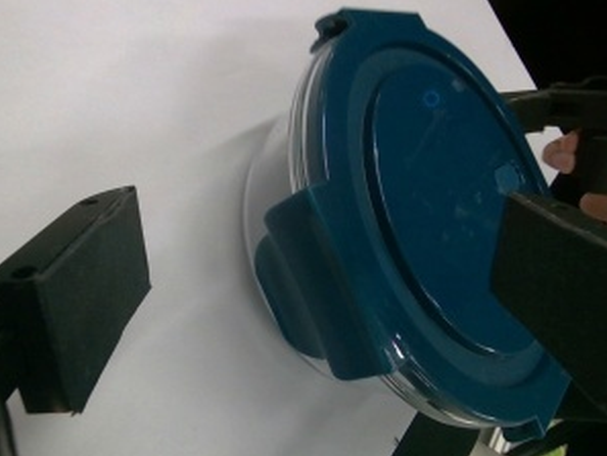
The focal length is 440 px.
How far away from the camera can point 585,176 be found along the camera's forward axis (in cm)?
18.0

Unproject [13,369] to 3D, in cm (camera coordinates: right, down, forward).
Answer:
(-4.5, 2.2, 6.7)

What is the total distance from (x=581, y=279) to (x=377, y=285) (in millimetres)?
41

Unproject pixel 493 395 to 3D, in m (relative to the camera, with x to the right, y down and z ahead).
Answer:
(0.057, 0.051, 0.135)

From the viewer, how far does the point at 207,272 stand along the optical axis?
6.29 inches

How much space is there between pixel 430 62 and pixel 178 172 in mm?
105

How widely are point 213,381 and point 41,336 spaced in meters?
0.090

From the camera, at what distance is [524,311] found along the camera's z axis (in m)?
0.094

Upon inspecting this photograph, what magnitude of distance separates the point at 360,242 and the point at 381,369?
0.035 m

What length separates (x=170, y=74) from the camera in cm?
17.4

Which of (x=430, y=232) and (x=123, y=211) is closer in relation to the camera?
(x=123, y=211)

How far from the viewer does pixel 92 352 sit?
0.080 meters

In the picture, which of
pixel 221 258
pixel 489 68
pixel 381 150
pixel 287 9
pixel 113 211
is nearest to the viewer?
pixel 113 211

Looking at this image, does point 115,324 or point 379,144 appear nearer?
point 115,324

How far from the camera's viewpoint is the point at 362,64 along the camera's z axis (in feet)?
0.468

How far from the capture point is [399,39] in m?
0.162

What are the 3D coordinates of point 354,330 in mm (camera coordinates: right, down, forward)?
(12, 25, 110)

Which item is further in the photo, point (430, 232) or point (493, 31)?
point (493, 31)

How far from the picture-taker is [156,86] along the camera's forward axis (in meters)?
0.168

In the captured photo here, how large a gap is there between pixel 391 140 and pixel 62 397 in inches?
4.48

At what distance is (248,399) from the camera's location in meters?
0.156

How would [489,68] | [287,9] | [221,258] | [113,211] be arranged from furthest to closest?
[489,68]
[287,9]
[221,258]
[113,211]

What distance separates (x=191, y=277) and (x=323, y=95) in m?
0.078
